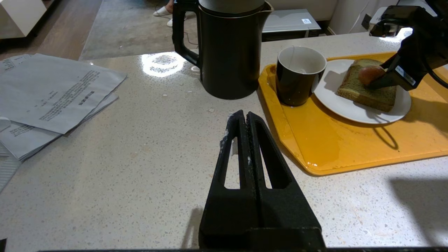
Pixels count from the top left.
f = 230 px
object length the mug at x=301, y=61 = 11.9 centimetres
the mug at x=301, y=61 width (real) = 8.1 centimetres
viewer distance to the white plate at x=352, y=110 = 46.1 centimetres
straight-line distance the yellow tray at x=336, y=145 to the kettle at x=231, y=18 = 29.3 centimetres
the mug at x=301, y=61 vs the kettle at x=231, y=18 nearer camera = the kettle
